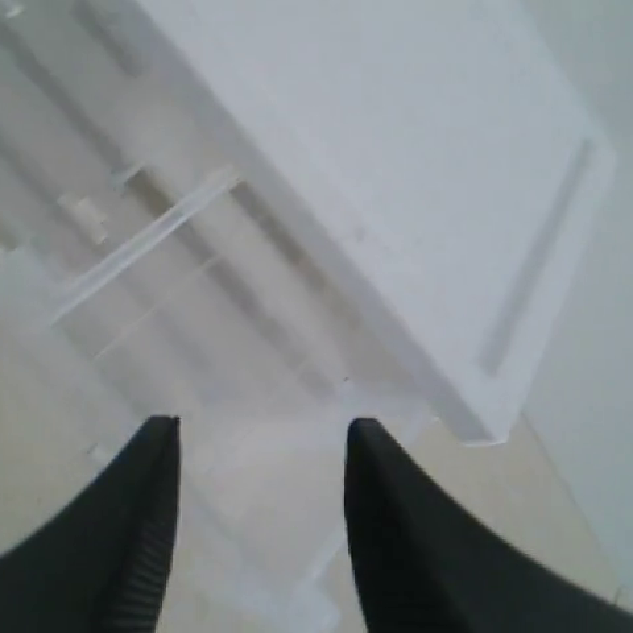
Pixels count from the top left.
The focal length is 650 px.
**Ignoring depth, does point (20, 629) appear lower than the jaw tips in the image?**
Yes.

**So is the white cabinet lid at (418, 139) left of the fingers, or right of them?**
Right.

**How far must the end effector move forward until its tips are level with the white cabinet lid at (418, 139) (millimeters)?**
185 millimeters.

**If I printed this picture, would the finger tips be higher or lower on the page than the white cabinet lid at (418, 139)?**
Lower.

